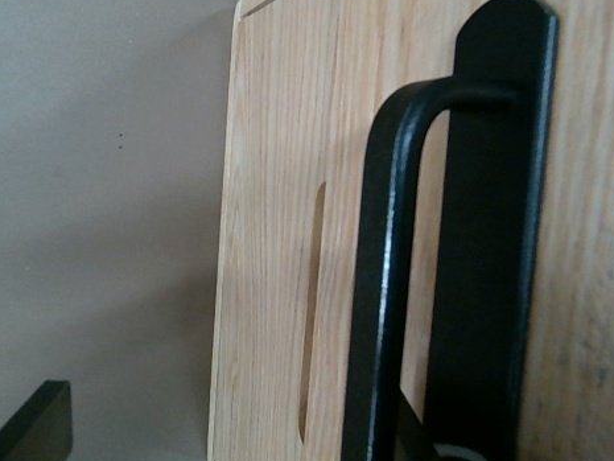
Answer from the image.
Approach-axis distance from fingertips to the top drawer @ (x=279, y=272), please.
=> 9.9 cm
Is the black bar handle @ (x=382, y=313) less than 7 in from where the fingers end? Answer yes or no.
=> yes
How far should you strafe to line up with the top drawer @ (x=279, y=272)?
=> 2.5 cm right
